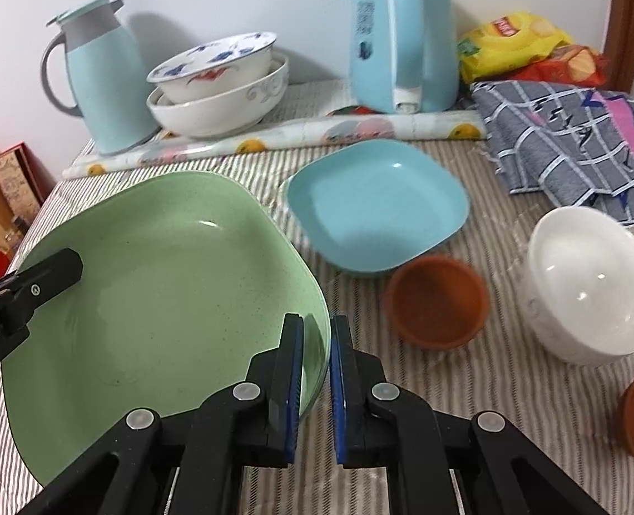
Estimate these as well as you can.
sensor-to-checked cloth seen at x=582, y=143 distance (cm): 28
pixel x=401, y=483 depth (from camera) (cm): 5
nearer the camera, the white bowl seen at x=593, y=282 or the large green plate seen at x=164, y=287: large green plate
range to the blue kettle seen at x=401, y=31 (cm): 26
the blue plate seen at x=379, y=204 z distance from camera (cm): 31
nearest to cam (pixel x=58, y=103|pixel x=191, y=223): pixel x=191, y=223
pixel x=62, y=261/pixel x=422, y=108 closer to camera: pixel x=62, y=261
